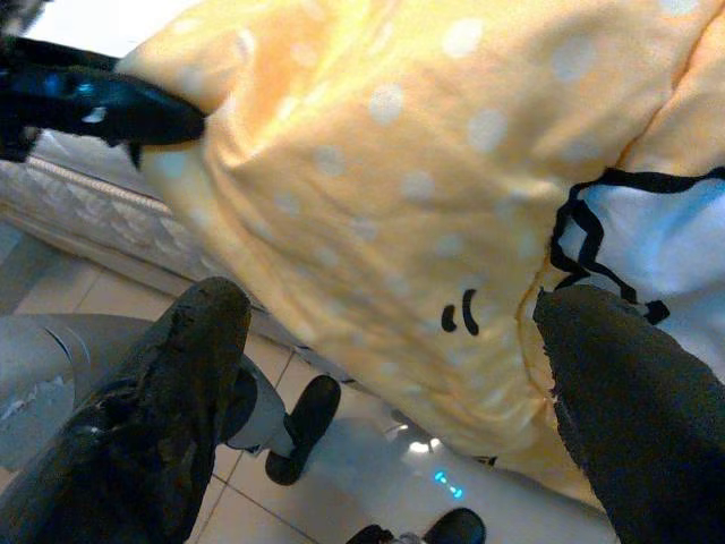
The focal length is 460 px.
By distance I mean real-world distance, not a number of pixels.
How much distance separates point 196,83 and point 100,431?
164mm

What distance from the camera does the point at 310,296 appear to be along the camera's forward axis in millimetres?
230

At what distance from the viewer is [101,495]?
0.177 ft

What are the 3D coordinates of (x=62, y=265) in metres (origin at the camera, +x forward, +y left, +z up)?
(1.122, 0.735, 0.002)

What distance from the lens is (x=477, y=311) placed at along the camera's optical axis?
0.683 ft

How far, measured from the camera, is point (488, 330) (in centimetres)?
21.4

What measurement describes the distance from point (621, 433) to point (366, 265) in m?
0.130

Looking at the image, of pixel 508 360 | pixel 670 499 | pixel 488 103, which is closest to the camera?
pixel 670 499

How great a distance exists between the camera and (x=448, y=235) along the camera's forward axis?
0.574 ft

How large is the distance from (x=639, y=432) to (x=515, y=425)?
20.8cm

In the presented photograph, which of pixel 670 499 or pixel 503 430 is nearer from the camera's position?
pixel 670 499

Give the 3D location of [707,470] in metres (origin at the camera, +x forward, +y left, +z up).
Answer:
(0.057, -0.043, -0.025)

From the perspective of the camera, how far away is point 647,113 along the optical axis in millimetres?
132

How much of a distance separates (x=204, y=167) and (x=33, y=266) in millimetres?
1177

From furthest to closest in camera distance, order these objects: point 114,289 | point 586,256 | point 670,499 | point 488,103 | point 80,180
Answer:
point 114,289
point 80,180
point 586,256
point 488,103
point 670,499

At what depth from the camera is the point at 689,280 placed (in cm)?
16.1

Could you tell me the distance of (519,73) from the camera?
5.21 inches

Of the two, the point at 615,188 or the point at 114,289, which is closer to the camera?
the point at 615,188

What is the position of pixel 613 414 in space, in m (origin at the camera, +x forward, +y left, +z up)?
(0.074, -0.041, -0.024)

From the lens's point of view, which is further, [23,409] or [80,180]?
[80,180]

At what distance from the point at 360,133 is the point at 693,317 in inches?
5.51

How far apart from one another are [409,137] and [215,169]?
0.088 m

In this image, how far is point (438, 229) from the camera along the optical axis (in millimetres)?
174
